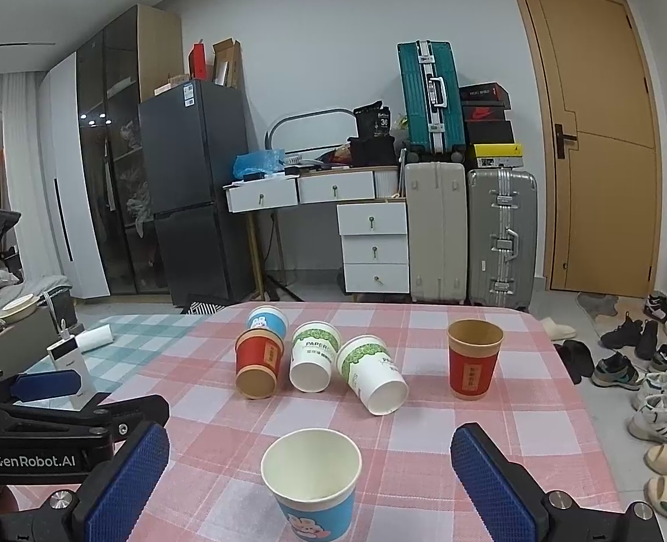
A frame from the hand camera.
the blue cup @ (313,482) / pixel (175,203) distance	2.1 m
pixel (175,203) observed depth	2.0 m
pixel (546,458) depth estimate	0.3 m
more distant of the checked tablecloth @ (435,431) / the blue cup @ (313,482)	The checked tablecloth
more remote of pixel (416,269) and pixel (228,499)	Pixel (416,269)
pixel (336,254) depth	2.3 m
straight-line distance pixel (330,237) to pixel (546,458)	2.1 m
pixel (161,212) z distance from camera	2.0 m
